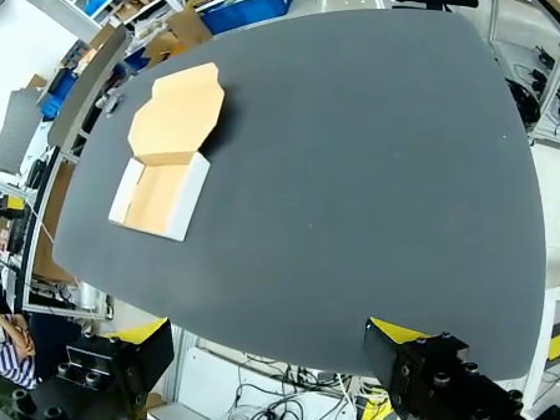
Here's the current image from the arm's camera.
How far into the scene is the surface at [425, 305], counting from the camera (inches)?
9.6 inches.
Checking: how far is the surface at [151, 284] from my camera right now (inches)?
15.7 inches.
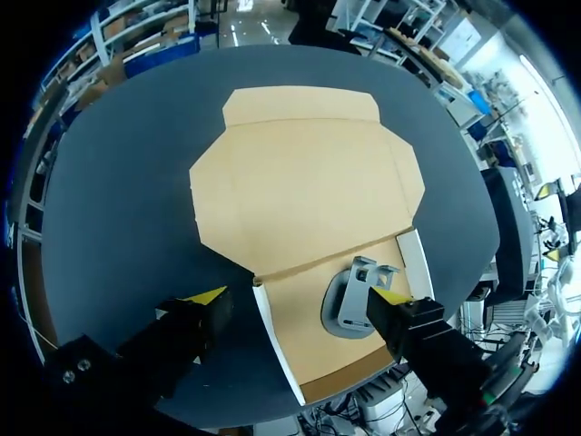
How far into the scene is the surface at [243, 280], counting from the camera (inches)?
7.6 inches.
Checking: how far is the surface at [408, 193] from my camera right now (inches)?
8.5 inches.
